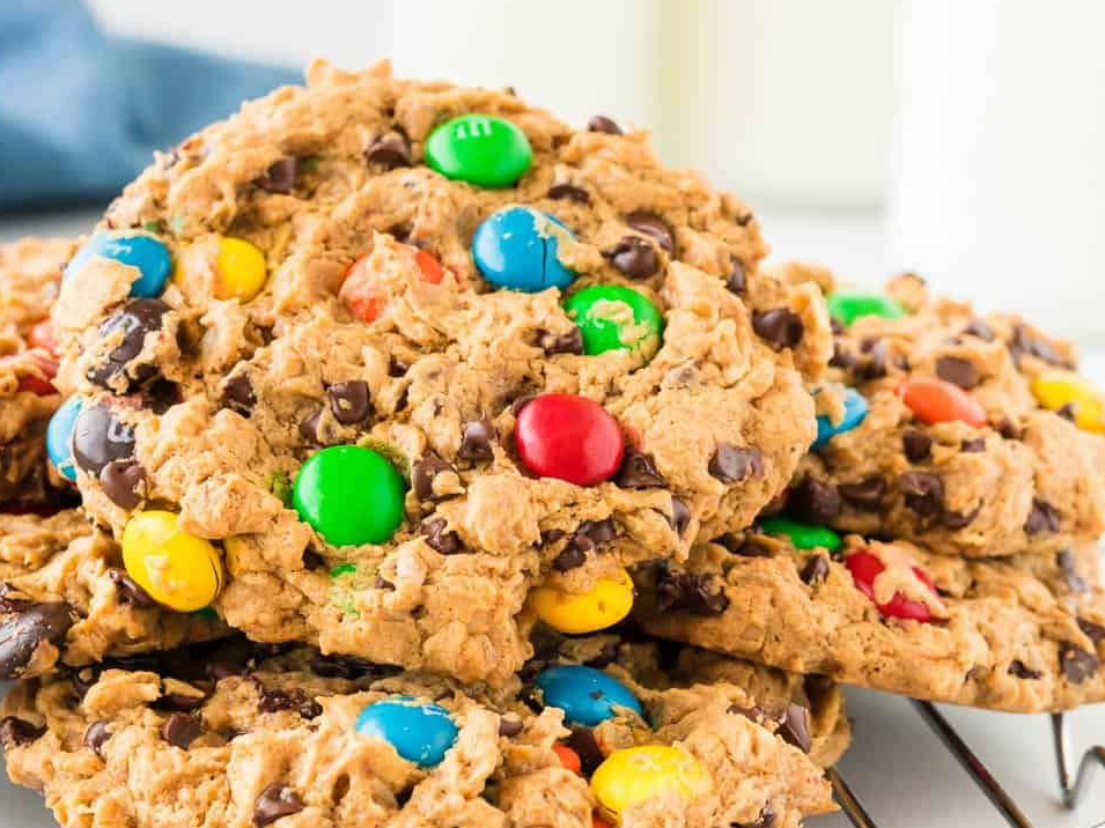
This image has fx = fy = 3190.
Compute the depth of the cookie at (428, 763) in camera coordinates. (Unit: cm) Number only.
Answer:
35.0
